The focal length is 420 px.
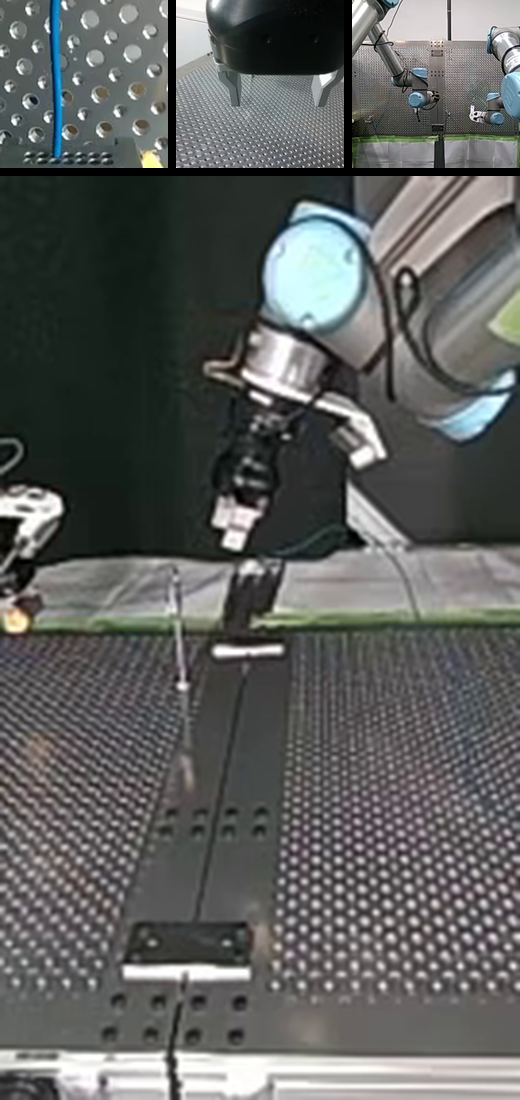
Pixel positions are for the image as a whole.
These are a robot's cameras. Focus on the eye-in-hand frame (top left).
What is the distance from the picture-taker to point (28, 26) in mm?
230

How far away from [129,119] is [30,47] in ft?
0.22

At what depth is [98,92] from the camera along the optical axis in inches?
9.22

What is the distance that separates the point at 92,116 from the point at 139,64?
0.04 m

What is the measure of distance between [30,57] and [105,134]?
6.0cm

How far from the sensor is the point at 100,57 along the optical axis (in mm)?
229

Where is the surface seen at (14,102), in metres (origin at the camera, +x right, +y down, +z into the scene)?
(-0.040, 0.010, 0.242)

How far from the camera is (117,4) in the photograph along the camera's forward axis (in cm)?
22.1

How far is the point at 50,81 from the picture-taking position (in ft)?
0.78

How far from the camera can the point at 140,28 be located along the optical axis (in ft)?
0.73

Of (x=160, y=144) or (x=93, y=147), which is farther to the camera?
(x=160, y=144)

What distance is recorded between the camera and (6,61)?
9.33 inches

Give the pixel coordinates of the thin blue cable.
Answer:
(57, 36)

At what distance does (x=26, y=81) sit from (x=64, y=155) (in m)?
0.12

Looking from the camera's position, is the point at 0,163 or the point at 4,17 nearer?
the point at 0,163

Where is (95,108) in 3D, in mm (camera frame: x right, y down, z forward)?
(6, 13, 235)

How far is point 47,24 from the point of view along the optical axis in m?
0.23
